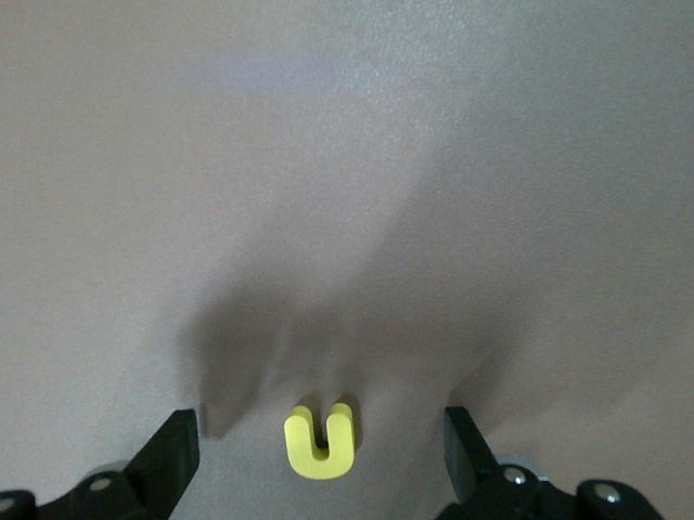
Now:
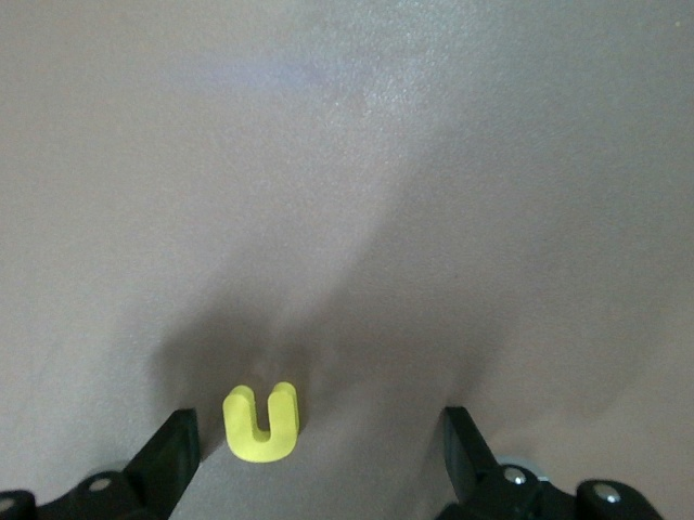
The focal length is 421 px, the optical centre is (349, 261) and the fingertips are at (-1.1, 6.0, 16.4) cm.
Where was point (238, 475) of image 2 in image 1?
[298, 490]
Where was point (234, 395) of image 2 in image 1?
[295, 416]
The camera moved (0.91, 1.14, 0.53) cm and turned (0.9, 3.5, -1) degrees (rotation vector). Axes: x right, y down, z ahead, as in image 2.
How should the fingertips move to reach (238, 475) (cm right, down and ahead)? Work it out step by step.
Same point in image 1: (298, 490)
Lens distortion: small
With the camera's turn undone = (298, 490) rotated by (-0.9, -3.5, 1) degrees = (267, 500)
Parallax in x = 267 - 238 = 29 px
Pixels from centre = 267 - 349 = -82 px
Depth = (focal length * move right - pixels from centre * move ahead) / parallax = (421 * 0.91 - (-82) * 0.53) / 29 = (383.11 - (-43.46)) / 29 = 426.57 / 29 = 14.7 cm
Right of the camera = (x - centre x) * depth / focal length = (238 - 349) * 14.7 / 421 = -3.9 cm
Down from the camera = (y - centre y) * depth / focal length = (475 - 261) * 14.7 / 421 = 7.5 cm
Offset = (right, down, depth) - fingertips = (-3.9, 7.5, 14.7) - (-1.1, 6.0, 16.4) = (-2.8, 1.5, -1.7) cm
Is that point where the fingertips would close? maybe
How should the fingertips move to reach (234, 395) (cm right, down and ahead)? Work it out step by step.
Same point in image 1: (295, 416)
Lens distortion: small
With the camera's turn undone = (295, 416) rotated by (-0.9, -3.5, 1) degrees = (265, 424)
Parallax in x = 265 - 234 = 31 px
Pixels from centre = 265 - 349 = -84 px
Depth = (focal length * move right - pixels from centre * move ahead) / parallax = (421 * 0.91 - (-84) * 0.53) / 31 = (383.11 - (-44.52)) / 31 = 427.63 / 31 = 13.8 cm
Right of the camera = (x - centre x) * depth / focal length = (234 - 349) * 13.8 / 421 = -3.8 cm
Down from the camera = (y - centre y) * depth / focal length = (395 - 261) * 13.8 / 421 = 4.4 cm
Offset = (right, down, depth) - fingertips = (-3.8, 4.4, 13.8) - (-1.1, 6.0, 16.4) = (-2.7, -1.6, -2.6) cm
Is that point where the fingertips would close? no
